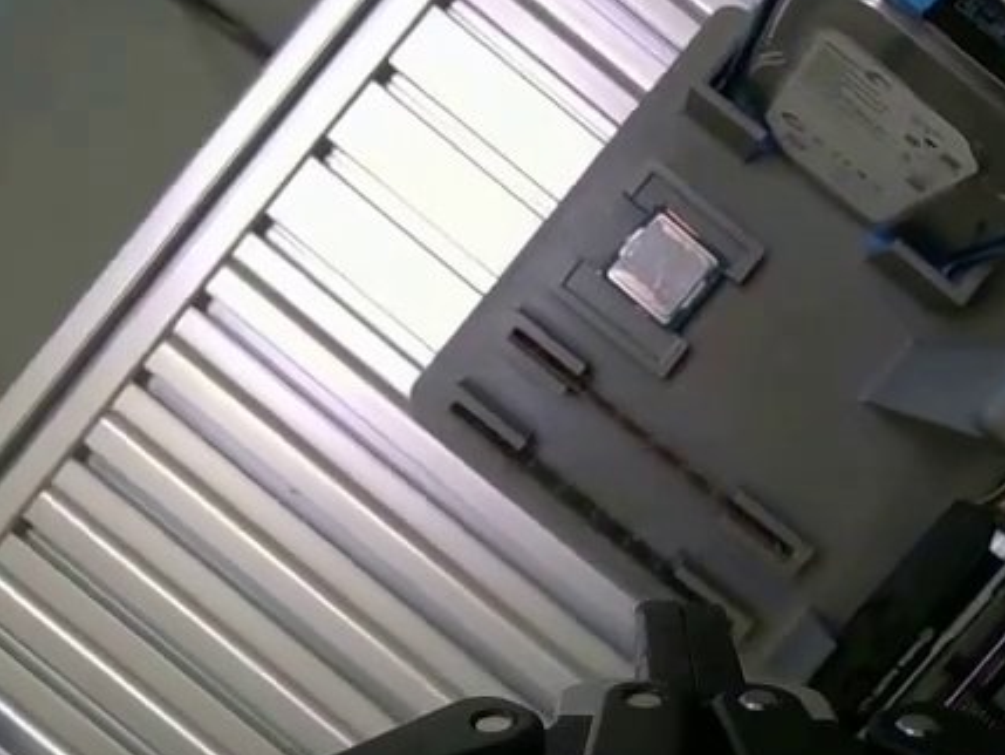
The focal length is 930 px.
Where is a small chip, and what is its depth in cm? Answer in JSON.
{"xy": [664, 266], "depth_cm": 35.5}
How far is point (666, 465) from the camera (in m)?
0.37
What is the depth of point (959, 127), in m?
0.24
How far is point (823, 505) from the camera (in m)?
0.37
